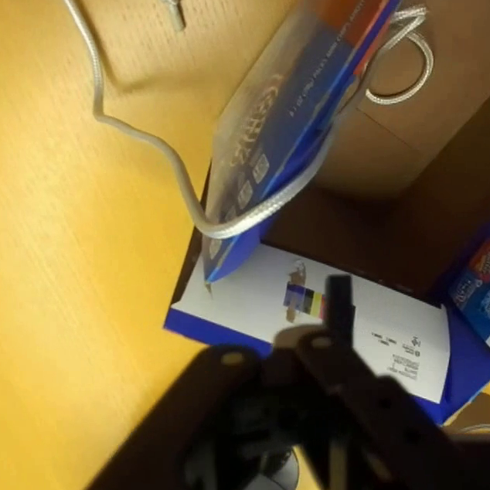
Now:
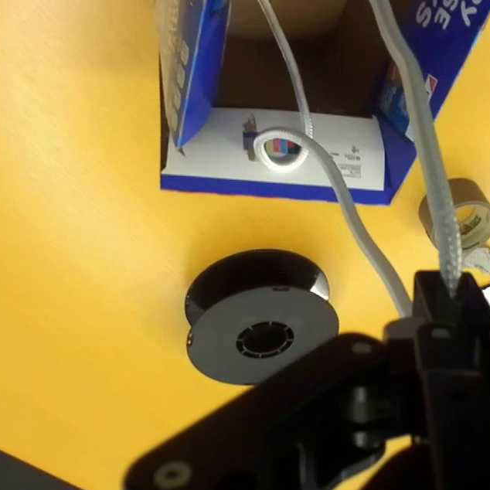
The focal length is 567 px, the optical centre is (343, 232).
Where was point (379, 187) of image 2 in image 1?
[436, 398]
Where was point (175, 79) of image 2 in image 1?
[234, 197]
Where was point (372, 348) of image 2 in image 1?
on the gripper
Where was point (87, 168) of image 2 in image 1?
[71, 267]
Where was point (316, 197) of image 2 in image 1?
hidden
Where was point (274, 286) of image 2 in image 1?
hidden
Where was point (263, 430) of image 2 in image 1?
on the gripper
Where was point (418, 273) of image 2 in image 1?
moved
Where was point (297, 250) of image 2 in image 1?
hidden
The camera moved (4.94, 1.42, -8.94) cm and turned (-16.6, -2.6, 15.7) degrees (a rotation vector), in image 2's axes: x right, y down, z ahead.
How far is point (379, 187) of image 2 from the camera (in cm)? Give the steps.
Same point in image 1: (436, 398)
Lens distortion: small
Corrected for the turn = (436, 398) rotated by (16.6, 2.6, -15.7) degrees = (477, 198)
Parallax in x = 477 - 379 = 98 px
Pixels from centre = 477 - 343 = 134 px
Depth = (focal length * move right - pixels from centre * move ahead) / parallax = (567 * 4.94 - 134 * (-8.94)) / 98 = (2800.98 - (-1197.96)) / 98 = 3998.94 / 98 = 40.8 cm
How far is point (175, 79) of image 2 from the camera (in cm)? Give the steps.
Same point in image 1: (234, 197)
Lens distortion: small
Corrected for the turn = (234, 197) rotated by (16.6, 2.6, -15.7) degrees = (226, 57)
Parallax in x = 226 - 175 = 51 px
Pixels from centre = 226 - 343 = -117 px
Depth = (focal length * move right - pixels from centre * move ahead) / parallax = (567 * 4.94 - (-117) * (-8.94)) / 51 = (2800.98 - 1045.98) / 51 = 1755 / 51 = 34.4 cm
